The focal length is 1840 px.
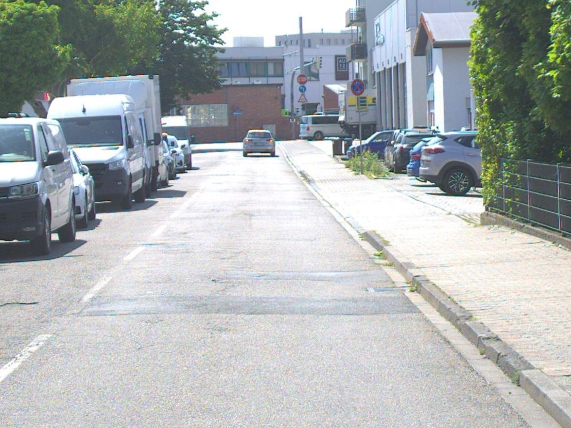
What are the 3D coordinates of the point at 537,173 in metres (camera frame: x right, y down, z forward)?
(3.64, -0.59, 26.47)

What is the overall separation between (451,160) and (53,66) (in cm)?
1237

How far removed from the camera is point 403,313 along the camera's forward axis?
1656cm

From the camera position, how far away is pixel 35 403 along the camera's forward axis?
11061 mm

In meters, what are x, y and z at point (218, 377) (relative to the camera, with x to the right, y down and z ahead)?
(-0.44, 1.07, 12.14)

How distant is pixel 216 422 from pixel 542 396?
7.25 ft

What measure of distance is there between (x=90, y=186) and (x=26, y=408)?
21879 mm

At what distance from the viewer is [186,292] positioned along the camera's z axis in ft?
62.1

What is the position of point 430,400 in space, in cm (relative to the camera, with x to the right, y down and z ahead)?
(88, 112, 1117)

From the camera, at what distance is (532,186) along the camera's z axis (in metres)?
26.9

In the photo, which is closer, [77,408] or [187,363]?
[77,408]

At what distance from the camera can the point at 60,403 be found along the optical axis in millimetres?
11012

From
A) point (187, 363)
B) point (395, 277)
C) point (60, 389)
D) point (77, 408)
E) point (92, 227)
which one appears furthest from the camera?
point (92, 227)

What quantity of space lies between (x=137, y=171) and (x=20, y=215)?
49.7 ft

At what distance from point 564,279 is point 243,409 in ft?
26.5

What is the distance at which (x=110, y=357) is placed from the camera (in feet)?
43.7

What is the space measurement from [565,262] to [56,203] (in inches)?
308

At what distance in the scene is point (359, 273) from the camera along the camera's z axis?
21.6m

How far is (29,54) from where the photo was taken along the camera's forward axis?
167 ft

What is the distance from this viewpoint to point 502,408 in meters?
10.8

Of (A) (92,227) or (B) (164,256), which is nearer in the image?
(B) (164,256)

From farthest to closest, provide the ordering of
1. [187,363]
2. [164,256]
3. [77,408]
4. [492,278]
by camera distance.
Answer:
[164,256], [492,278], [187,363], [77,408]

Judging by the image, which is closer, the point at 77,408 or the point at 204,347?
the point at 77,408
